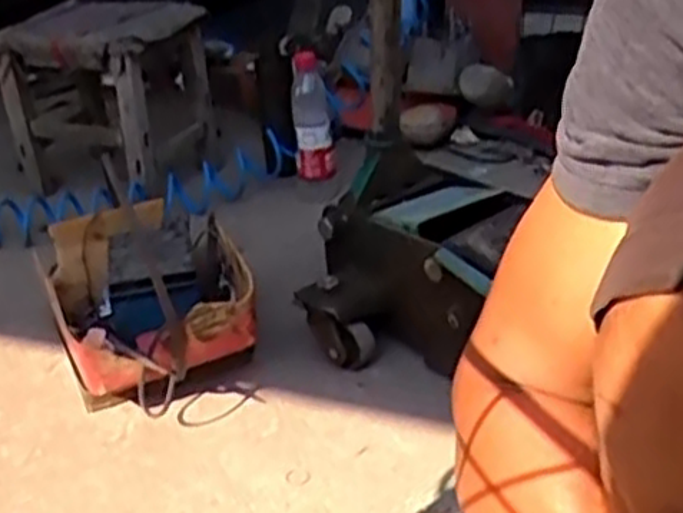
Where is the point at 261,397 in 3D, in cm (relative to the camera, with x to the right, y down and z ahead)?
(-8.5, 14.9, 96.7)

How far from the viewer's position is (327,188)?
132.9 centimetres

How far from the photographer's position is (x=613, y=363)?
0.260 metres

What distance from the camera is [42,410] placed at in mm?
966

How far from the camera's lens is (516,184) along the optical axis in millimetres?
1378

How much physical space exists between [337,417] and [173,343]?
18.1cm

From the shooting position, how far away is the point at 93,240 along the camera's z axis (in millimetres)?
1071

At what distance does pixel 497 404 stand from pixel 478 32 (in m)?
1.213

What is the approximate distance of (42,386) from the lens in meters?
0.997

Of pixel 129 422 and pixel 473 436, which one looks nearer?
pixel 473 436

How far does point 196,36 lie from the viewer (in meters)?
1.348

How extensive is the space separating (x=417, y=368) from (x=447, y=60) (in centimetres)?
67.8

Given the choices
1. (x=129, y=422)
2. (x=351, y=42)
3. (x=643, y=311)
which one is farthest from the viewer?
(x=351, y=42)

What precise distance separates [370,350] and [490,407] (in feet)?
1.993

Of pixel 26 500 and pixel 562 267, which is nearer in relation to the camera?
pixel 562 267

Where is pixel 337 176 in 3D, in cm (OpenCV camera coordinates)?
(-0.6, -11.5, 132.7)

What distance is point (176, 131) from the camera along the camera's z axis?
1327mm

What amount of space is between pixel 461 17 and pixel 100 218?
0.720 m

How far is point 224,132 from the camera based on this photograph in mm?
1538

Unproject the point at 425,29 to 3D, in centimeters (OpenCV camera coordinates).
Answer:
(13.2, -35.5, 143.5)

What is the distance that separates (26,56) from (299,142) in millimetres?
376

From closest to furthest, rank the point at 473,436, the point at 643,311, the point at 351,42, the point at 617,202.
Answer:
the point at 643,311
the point at 617,202
the point at 473,436
the point at 351,42

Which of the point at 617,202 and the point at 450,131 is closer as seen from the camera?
the point at 617,202
